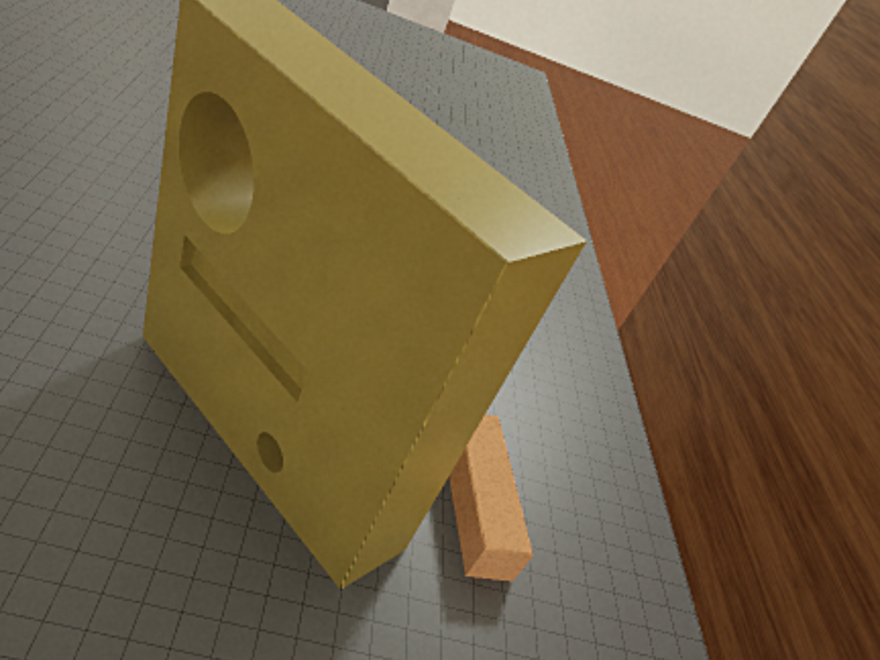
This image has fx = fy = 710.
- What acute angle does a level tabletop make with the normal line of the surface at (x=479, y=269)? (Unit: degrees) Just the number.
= 0
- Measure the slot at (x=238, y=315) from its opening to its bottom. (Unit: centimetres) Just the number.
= 0.6
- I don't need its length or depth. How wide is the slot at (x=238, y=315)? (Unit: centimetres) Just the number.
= 1.6
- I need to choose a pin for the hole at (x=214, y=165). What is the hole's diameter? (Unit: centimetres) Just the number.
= 4.9
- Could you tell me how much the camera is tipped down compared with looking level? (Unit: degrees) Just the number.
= 34
